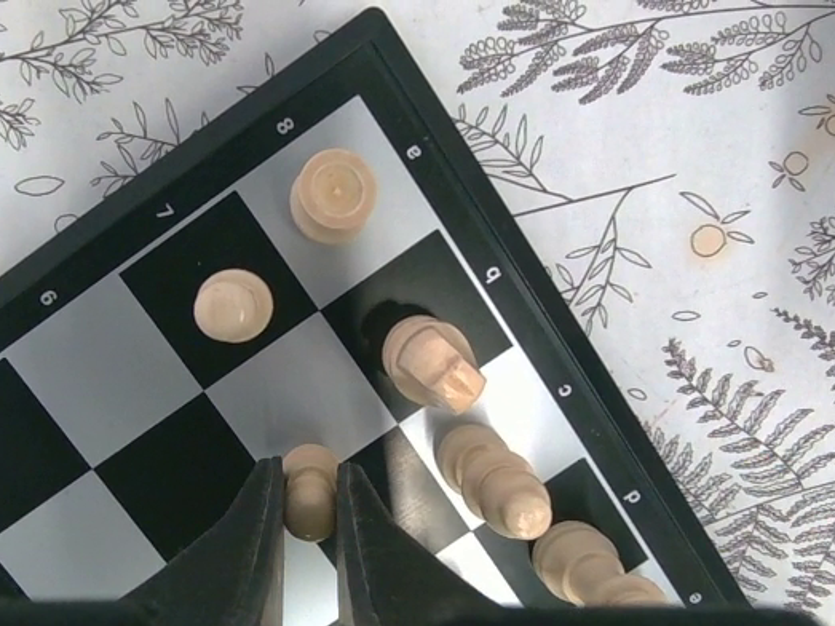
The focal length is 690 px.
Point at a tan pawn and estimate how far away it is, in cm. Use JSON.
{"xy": [334, 190], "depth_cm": 11.9}
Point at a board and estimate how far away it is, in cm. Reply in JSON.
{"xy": [32, 455], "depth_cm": 15.6}
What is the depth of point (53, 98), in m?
0.158
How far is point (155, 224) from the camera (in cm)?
14.8
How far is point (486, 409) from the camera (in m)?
0.158
